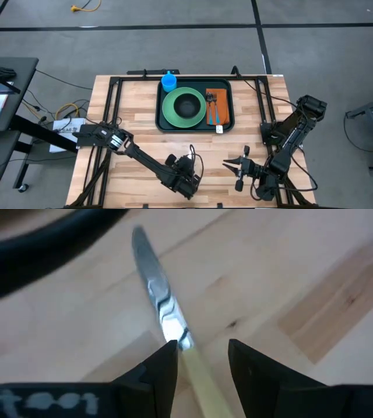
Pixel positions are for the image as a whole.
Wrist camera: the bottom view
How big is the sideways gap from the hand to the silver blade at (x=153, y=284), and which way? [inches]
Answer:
left 1.4 inches
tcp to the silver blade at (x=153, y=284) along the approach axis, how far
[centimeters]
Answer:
4.5 centimeters
